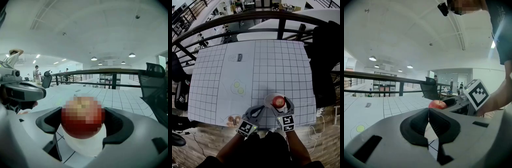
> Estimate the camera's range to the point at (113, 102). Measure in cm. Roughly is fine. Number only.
32
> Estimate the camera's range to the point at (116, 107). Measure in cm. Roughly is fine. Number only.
26
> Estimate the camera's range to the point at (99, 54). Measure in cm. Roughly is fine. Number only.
466
